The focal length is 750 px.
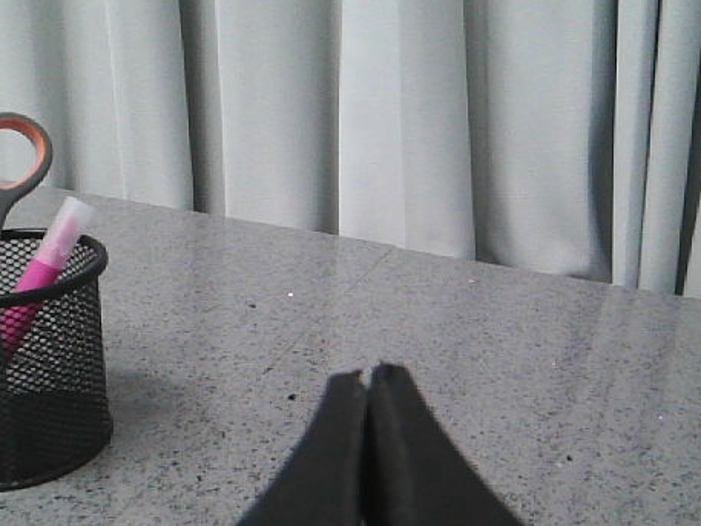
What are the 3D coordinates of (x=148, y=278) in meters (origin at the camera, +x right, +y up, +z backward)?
(-0.154, -0.011, -0.581)

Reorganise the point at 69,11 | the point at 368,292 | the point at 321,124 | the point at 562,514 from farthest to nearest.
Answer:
the point at 69,11, the point at 321,124, the point at 368,292, the point at 562,514

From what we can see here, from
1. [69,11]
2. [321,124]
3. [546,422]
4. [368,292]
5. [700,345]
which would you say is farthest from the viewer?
[69,11]

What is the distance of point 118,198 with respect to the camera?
78.3cm

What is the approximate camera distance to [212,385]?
17.39 inches

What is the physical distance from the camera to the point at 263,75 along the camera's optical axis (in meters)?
0.67

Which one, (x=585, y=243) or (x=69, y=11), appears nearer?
(x=585, y=243)

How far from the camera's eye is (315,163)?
70.3 cm

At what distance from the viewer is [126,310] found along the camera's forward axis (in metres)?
0.53

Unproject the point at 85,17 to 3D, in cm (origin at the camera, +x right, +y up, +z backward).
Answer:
(-26.3, 24.4, -74.7)

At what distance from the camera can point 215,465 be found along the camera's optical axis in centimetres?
37.4

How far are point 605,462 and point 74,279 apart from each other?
272mm

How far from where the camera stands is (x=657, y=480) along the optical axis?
1.224 feet

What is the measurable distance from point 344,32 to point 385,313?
255 millimetres

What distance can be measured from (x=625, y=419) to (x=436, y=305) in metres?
0.17

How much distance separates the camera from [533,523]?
0.34m

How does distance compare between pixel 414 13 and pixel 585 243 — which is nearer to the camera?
pixel 414 13

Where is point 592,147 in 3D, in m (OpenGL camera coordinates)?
(0.203, 0.096, -0.621)

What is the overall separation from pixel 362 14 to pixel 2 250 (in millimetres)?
357

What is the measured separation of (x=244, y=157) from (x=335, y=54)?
0.13 m

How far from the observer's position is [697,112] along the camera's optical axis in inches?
22.97

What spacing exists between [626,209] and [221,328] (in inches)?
13.28

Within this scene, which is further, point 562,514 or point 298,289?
point 298,289
